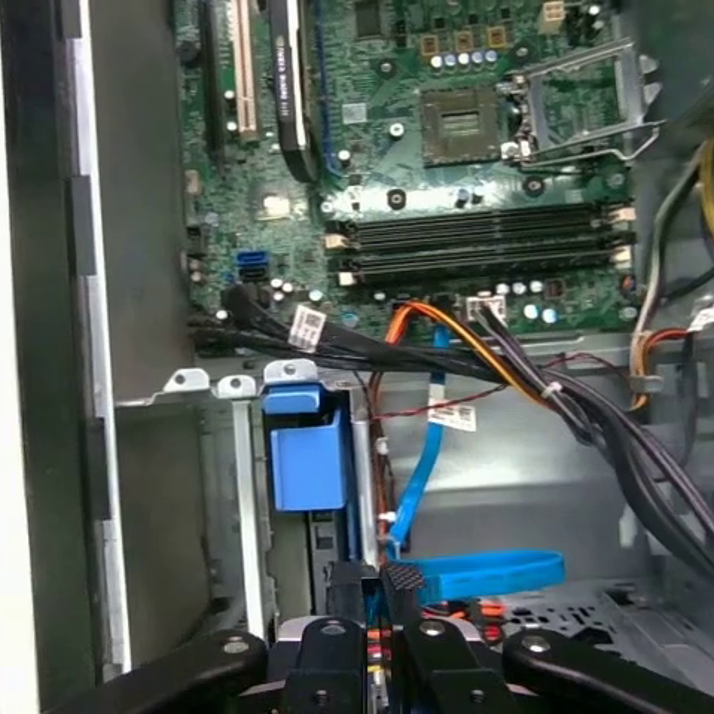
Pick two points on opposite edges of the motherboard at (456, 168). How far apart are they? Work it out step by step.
Actual size ≈ 24.6 cm
Endpoints: (185, 168), (628, 168)
Size in pixels = 628 - 185 = 443 px
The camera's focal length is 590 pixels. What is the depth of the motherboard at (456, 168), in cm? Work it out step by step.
Distance from the camera = focal length * actual size / size in pixels = 590 * 24.6 / 443 = 32.8 cm
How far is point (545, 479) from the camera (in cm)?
33.5
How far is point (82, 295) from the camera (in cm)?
18.3
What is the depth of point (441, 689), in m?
0.091
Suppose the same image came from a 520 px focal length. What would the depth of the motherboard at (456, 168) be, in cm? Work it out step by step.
Distance from the camera = focal length * actual size / size in pixels = 520 * 24.6 / 443 = 28.9 cm
